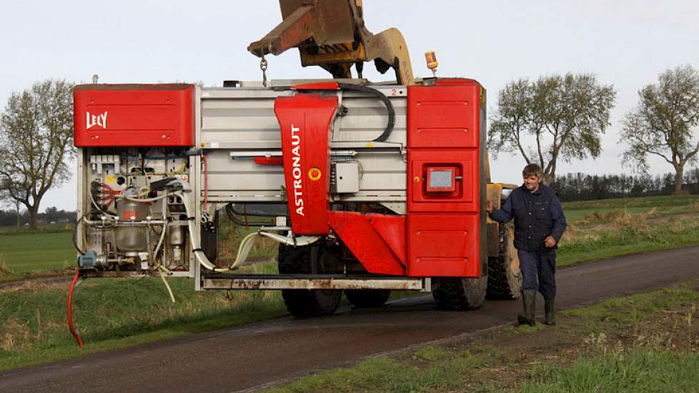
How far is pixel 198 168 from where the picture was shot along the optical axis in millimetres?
10375

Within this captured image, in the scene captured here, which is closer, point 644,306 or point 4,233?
point 644,306

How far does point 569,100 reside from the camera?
72.1m

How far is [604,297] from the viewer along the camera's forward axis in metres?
13.2

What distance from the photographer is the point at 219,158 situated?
1040 centimetres

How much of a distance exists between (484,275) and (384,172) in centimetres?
162

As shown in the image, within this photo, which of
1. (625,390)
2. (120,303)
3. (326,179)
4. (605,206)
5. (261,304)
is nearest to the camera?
(625,390)

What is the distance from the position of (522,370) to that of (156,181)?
493 cm

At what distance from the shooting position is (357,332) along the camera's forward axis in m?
10.4

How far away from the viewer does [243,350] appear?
30.4 ft

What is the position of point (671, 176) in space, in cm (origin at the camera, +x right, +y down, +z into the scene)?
(2738, -167, 7706)

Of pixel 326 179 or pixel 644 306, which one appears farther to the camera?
pixel 644 306

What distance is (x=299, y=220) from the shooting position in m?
10.0

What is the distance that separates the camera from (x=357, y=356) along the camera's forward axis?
8.73 metres

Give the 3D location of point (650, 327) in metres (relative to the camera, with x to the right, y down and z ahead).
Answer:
(3.27, 1.43, 9.87)

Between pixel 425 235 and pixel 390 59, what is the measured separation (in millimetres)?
3306

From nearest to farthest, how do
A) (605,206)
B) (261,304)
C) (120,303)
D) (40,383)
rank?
(40,383) < (261,304) < (120,303) < (605,206)

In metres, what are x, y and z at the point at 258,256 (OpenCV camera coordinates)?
(-2.72, 1.78, 27.03)

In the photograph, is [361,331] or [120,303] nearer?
[361,331]

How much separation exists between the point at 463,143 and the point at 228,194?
2742mm

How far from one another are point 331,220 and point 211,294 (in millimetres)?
7921

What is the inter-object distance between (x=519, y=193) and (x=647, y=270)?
26.0ft

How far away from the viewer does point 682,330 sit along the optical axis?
9.61m
